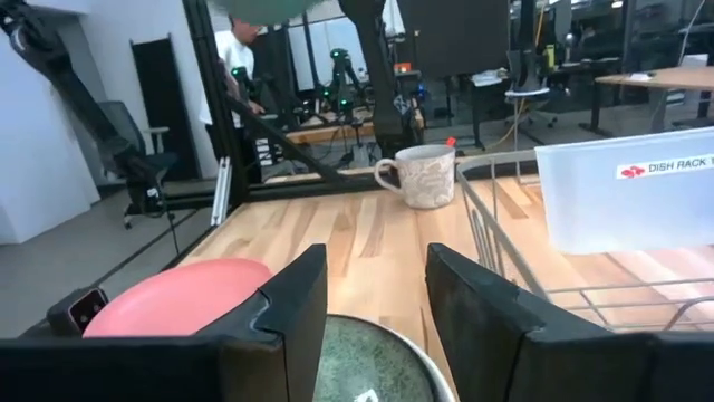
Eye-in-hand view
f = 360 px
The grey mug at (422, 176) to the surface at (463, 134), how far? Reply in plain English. My estimate is 3.82 metres.
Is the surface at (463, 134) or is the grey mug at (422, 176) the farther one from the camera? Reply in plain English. The surface at (463, 134) is farther.
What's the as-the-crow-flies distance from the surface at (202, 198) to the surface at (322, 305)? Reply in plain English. 0.81 metres or so.
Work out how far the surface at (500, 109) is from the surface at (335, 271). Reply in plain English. Around 4.07 metres.
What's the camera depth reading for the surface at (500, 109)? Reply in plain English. Approximately 4.04 metres.
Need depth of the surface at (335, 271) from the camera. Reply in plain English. I'd estimate 0.48 metres.
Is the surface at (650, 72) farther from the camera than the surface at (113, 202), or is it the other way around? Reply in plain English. The surface at (113, 202) is the farther one.
